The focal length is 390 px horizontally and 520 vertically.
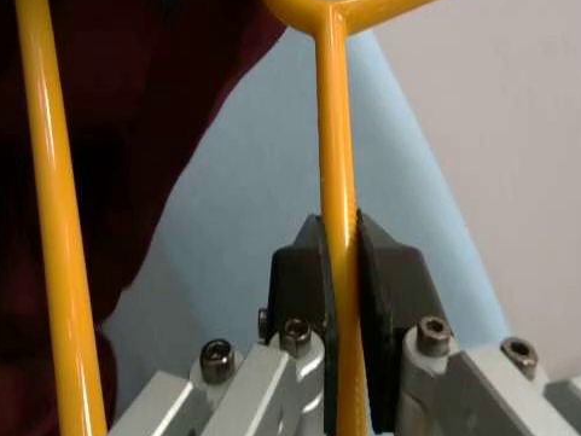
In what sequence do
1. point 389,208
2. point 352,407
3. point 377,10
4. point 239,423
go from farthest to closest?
1. point 389,208
2. point 377,10
3. point 352,407
4. point 239,423

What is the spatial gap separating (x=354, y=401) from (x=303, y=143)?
0.446m

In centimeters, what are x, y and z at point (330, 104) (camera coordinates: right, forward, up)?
(1.4, 13.7, 2.9)

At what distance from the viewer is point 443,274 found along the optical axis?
0.514m

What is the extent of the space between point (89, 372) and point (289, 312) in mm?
63

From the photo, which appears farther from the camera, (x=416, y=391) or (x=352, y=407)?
(x=352, y=407)

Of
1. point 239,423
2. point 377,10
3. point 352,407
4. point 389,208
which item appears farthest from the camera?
point 389,208

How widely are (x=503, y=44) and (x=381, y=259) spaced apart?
0.627m

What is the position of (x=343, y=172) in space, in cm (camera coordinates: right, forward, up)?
(1.7, 12.9, 1.1)

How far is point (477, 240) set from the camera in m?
0.642

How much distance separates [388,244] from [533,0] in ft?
2.114

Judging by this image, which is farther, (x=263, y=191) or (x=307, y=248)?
(x=263, y=191)

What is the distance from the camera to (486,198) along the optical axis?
63.5cm

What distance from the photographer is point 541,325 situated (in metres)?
0.627

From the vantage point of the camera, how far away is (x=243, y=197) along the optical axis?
1.835ft

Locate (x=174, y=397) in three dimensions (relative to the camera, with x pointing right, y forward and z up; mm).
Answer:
(-22, 73, -25)

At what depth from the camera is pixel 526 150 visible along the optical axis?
0.614 metres

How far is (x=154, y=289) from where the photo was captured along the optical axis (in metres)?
0.513

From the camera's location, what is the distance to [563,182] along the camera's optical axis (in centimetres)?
60.4

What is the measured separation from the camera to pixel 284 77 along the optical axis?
545 millimetres

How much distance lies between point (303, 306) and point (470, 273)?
19.61 inches

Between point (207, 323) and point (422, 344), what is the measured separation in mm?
520
